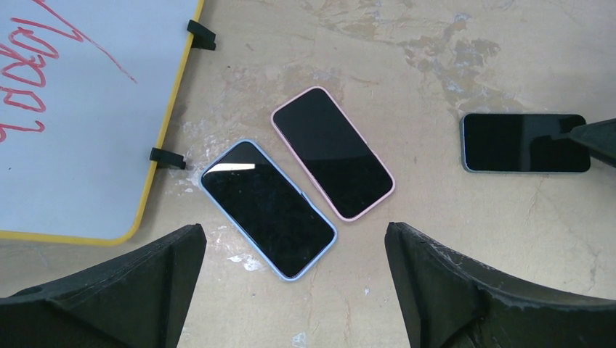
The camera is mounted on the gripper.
Q1. If I'm looking through this camera, how far away is the point at (x=30, y=183) in inches?
A1. 9.3 in.

Q2. Is the gap between the camera and the point at (x=22, y=272) smaller than 5 in? (Y/N)
A2. N.

Q3. Guess how far the light blue case at (x=269, y=208) is from the lens. Measure in inches.
A3. 12.9 in.

Q4. Distance of the pink case at (x=332, y=152) from the lens in inches?
A4. 13.5 in.

Q5. Depth check: which is nearer the camera, the point at (x=302, y=101) or the point at (x=105, y=55)?
A5. The point at (x=105, y=55).

Q6. Can you measure the pink case at (x=332, y=152) to the light blue case at (x=269, y=208) in inches?
A6. 3.6 in.

Q7. Give me the range from the camera to the point at (x=210, y=156). Measure in inches.
A7. 13.6 in.

Q8. Using depth, how far is the point at (x=110, y=113) from the point at (x=30, y=183) in inches?
A8. 3.3 in.

